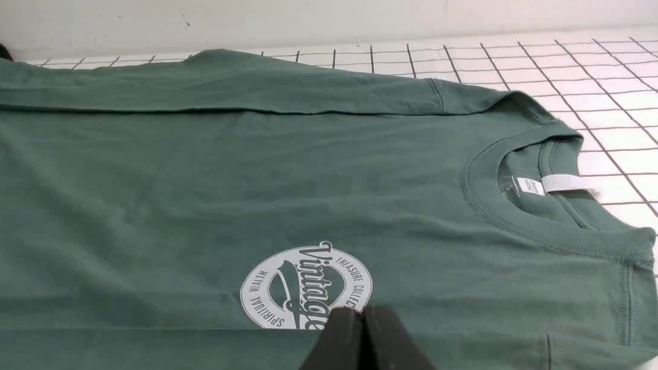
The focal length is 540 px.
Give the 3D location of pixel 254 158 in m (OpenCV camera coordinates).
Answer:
(-0.063, -0.022, 0.465)

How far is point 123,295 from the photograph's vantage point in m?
0.331

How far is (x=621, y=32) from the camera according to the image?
67.4 cm

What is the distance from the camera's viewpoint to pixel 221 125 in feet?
1.694

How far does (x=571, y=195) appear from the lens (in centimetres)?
39.2

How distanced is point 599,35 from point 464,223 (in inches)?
17.16

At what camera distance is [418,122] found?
0.504 m

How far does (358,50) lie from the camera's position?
691 mm

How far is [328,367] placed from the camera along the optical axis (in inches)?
3.44

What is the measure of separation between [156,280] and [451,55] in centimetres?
45.2

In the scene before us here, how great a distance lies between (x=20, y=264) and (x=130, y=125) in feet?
0.641

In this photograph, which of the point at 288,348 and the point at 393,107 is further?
the point at 393,107

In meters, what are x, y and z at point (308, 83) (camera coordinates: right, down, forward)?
(-0.021, -0.103, 0.557)

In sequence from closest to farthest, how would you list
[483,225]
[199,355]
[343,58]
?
[199,355]
[483,225]
[343,58]

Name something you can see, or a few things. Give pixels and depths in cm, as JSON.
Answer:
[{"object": "white oval logo", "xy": [307, 287], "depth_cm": 32.9}, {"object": "small white tag", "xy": [529, 187], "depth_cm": 40.4}]

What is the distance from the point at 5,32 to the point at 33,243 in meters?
0.500

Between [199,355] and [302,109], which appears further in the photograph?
[302,109]

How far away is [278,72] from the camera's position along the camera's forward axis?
573 mm
